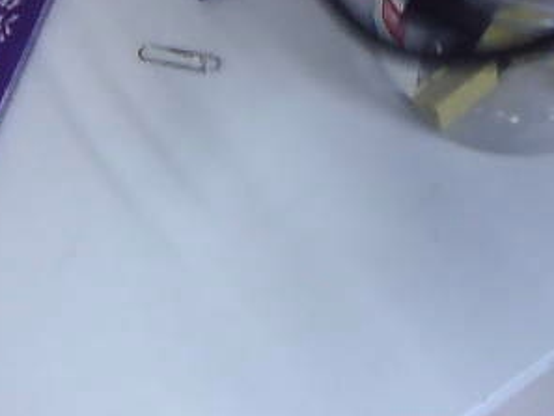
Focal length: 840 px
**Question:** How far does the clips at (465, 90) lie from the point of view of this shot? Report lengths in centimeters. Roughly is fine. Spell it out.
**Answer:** twenty-seven centimetres

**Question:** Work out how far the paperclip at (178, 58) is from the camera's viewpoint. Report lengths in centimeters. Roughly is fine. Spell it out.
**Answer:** thirty centimetres

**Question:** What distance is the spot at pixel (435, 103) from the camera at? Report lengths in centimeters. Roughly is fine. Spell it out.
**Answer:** twenty-eight centimetres

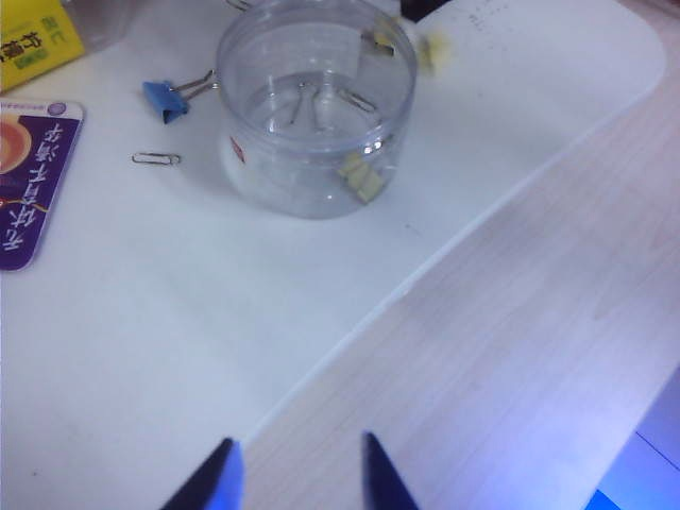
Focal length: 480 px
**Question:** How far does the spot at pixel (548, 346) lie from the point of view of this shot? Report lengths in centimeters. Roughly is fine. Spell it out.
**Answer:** thirty-one centimetres

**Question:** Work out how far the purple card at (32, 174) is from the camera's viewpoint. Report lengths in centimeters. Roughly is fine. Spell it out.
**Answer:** twenty-seven centimetres

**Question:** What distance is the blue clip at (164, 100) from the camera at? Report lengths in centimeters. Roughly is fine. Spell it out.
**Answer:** twenty-nine centimetres

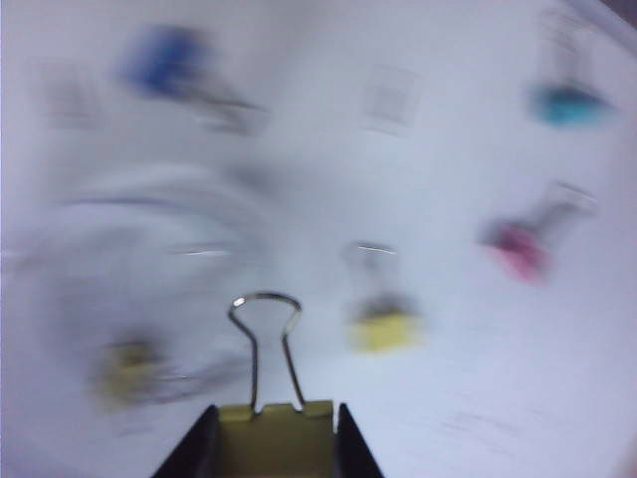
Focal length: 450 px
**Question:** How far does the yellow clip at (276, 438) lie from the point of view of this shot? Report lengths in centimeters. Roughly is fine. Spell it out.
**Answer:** nine centimetres

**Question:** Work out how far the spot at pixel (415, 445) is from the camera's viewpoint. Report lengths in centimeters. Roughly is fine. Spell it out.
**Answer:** twenty-three centimetres

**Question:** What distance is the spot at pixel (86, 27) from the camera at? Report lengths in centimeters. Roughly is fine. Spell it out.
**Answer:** eighteen centimetres

